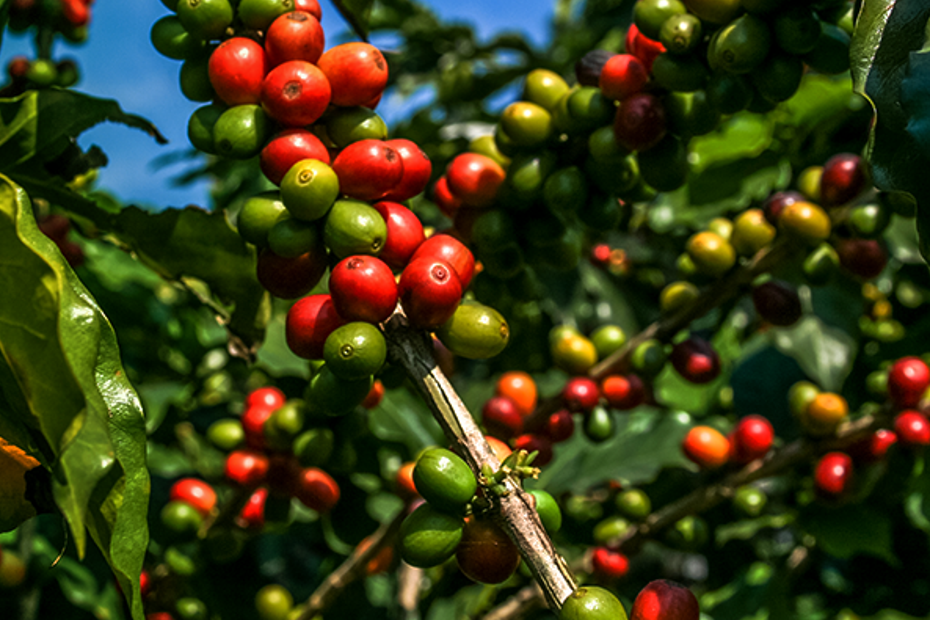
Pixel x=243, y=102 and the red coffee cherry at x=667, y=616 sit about 161 mm from each other.
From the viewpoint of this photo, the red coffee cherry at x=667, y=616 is 279 mm away.
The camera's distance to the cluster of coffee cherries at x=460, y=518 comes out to 293 mm.
